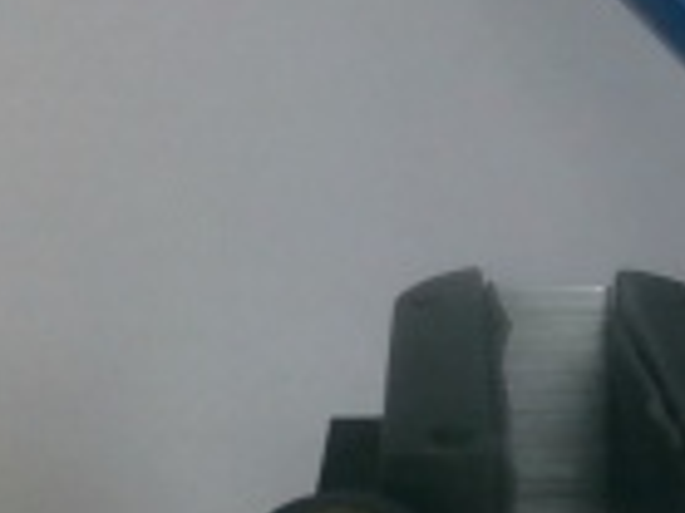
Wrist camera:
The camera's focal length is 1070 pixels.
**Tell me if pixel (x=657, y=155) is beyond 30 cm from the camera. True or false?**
False

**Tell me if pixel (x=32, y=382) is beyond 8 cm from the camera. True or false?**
True

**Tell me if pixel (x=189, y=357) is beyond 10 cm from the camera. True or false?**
True

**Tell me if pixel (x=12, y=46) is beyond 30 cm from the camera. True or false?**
False

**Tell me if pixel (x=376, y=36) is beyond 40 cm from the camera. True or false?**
False

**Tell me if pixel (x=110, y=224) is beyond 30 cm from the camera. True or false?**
False

